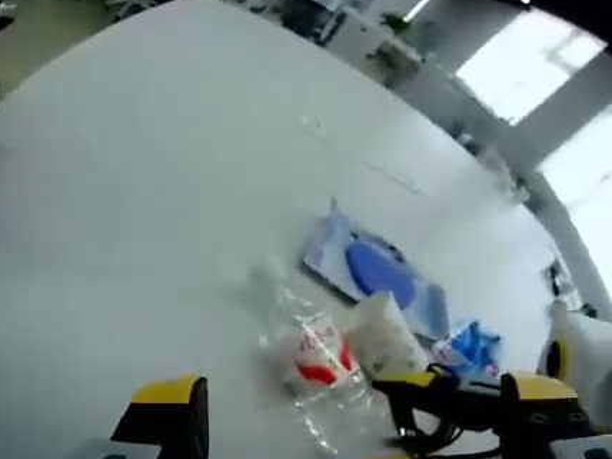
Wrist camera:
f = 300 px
[INFO] further back: the surface at (419, 418) or the surface at (429, 298): The surface at (429, 298).
[INFO] closer to viewer the surface at (442, 179) vs the surface at (515, 113): The surface at (442, 179).
[INFO] distance from the surface at (452, 232) to the surface at (442, 179): 21.6 cm.
[INFO] the surface at (292, 19) depth: 228.5 cm.
[INFO] the surface at (472, 383) depth from viewpoint: 17.8 cm.
[INFO] Euclidean distance the surface at (429, 298) to the surface at (292, 19): 278.7 cm.
[INFO] 3D distance between the surface at (472, 383) and the surface at (419, 418): 13.2 cm.
[INFO] the surface at (452, 232) distance from viewpoint: 58.2 cm.
